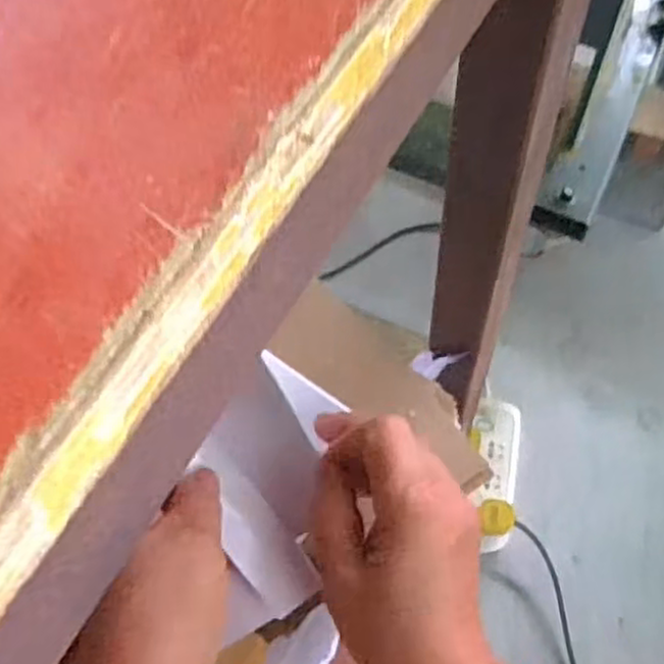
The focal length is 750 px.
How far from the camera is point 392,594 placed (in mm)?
308

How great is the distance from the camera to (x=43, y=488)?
7.2cm

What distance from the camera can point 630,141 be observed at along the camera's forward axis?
104.1 centimetres

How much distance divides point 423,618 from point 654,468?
2.624ft

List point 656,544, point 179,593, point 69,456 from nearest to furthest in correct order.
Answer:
point 69,456 < point 179,593 < point 656,544

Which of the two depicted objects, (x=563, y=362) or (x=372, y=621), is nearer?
(x=372, y=621)

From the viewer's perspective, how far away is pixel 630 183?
1.078 meters

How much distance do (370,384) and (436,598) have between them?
0.531ft

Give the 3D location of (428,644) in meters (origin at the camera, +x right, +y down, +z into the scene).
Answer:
(0.040, 0.129, 0.302)

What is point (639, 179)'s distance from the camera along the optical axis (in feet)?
3.506

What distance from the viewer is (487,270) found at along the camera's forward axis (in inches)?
17.42

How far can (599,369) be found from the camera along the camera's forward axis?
41.44 inches

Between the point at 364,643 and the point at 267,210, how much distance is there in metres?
0.264

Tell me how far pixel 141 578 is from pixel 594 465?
0.839 meters

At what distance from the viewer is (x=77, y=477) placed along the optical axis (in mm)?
76

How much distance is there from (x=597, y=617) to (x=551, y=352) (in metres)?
0.371

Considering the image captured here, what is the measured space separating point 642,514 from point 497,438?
225 millimetres

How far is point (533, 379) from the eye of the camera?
1051 millimetres

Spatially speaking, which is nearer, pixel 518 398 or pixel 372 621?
pixel 372 621

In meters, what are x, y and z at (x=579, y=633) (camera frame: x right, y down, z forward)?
(0.312, 0.382, 0.902)

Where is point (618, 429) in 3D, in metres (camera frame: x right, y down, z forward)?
(0.405, 0.138, 1.017)

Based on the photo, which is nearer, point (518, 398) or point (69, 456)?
point (69, 456)

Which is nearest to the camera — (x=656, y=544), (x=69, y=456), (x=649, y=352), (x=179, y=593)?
(x=69, y=456)
